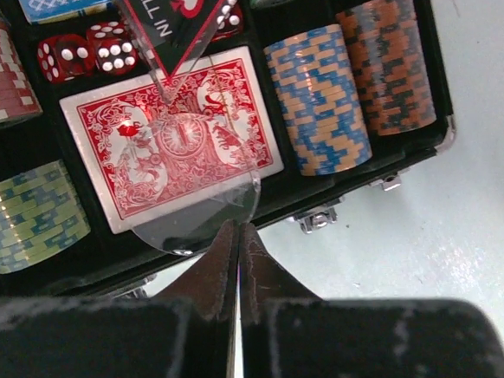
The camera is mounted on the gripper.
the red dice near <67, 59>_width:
2 centimeters
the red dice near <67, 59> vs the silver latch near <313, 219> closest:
the red dice
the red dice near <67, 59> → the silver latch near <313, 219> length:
14 centimeters
